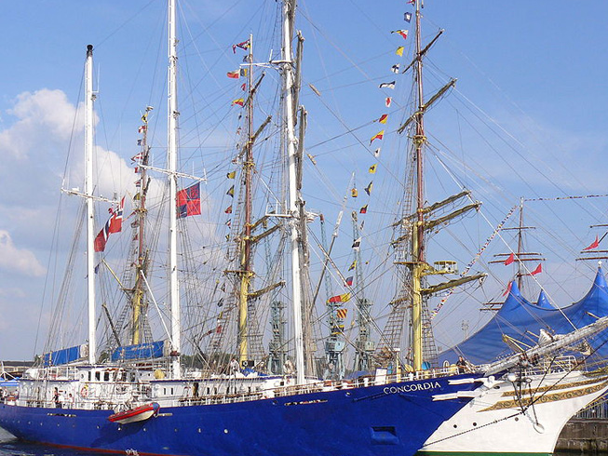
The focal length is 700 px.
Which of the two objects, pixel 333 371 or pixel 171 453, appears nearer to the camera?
pixel 171 453

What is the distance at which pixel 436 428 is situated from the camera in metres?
30.7

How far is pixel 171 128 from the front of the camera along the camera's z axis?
1839 inches

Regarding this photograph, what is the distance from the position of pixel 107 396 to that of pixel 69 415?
2.98 metres

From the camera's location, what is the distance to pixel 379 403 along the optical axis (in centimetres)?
3080

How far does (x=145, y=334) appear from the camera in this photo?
2776 inches

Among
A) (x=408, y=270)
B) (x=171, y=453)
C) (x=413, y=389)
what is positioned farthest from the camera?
(x=408, y=270)

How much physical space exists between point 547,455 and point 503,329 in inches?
741

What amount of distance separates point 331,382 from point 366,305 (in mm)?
39965

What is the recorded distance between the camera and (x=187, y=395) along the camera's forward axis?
39.0m

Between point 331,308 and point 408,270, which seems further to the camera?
point 331,308

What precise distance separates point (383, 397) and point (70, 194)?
31275 millimetres

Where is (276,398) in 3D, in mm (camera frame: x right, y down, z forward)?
(-1266, 8048, 32707)

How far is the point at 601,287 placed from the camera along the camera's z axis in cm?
5282

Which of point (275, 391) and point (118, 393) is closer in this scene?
point (275, 391)

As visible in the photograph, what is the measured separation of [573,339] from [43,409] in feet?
114

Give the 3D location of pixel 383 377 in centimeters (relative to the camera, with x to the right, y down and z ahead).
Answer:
(363, 687, 3169)

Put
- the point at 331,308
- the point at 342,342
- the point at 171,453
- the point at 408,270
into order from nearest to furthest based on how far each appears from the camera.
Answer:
1. the point at 171,453
2. the point at 408,270
3. the point at 331,308
4. the point at 342,342

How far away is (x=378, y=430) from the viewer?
31271 mm

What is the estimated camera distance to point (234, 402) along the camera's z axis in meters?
34.8

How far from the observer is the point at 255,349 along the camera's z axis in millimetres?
50257

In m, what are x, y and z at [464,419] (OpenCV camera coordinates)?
(8.74, 10.45, 37.34)

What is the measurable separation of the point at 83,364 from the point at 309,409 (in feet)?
75.1
